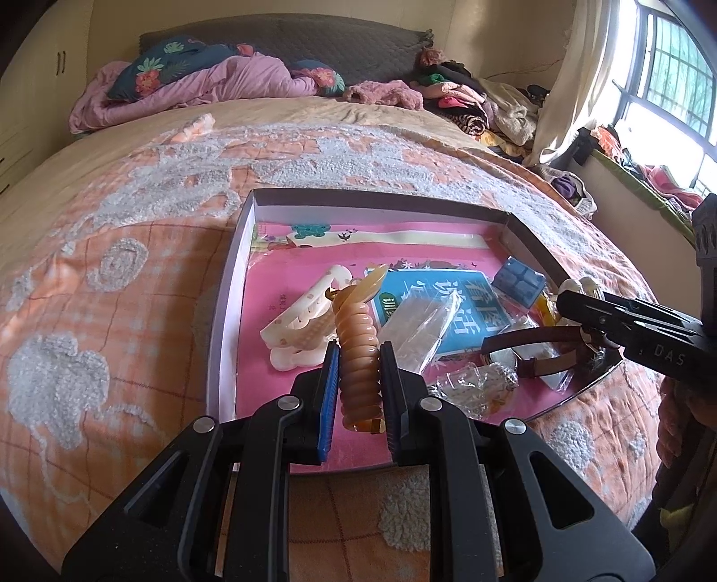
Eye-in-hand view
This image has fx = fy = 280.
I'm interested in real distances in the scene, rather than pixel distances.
What's the length of the vector from the spot at (202, 375) to the spot at (258, 85)?
Answer: Roughly 1.362 m.
What's the z-distance of the spot at (288, 449) from the camera?
Answer: Roughly 0.064 m.
Can you tell me which is farther away, the spot at (479, 80) or the spot at (258, 85)?
Answer: The spot at (479, 80).
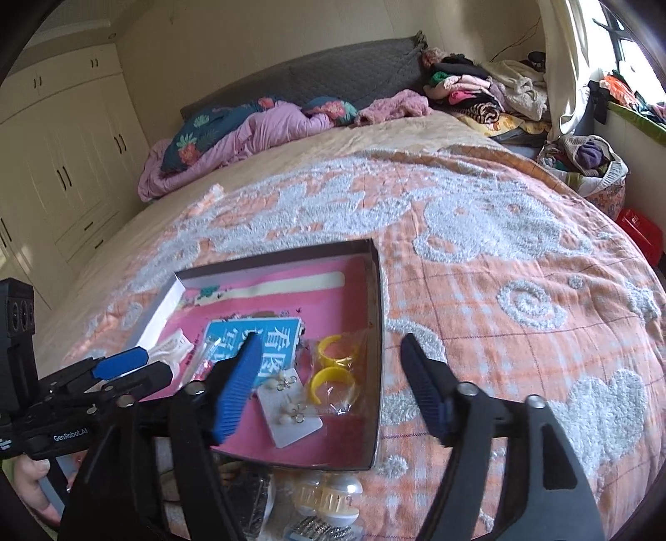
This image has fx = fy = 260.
What's the length of the vector from the spot at (260, 81) to the spot at (530, 330)?
Answer: Roughly 2.227 m.
What's the z-distance of the spot at (148, 368) from the camera?
Answer: Roughly 0.130 m.
Can you tell me which is farther away, the spot at (392, 288) or the spot at (242, 369)?
Answer: The spot at (392, 288).
